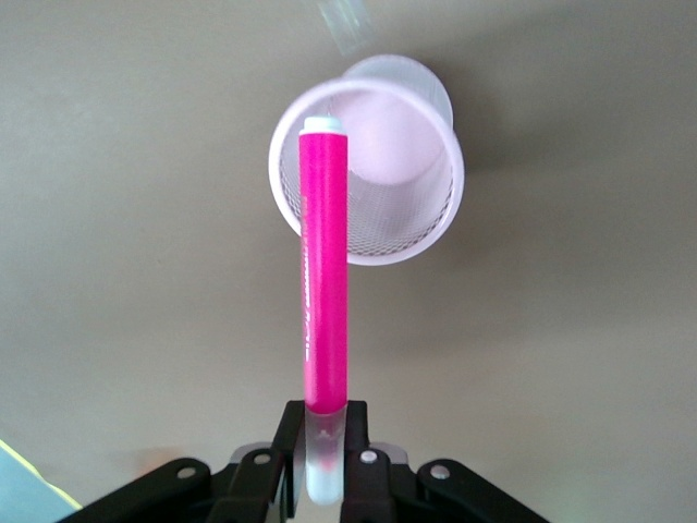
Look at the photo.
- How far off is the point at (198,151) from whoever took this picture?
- 0.298 m
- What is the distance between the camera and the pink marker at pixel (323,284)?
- 0.131 m
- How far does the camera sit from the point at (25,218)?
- 0.360 m
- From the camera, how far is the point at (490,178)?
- 0.274 m
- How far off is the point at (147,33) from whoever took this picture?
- 0.257 m
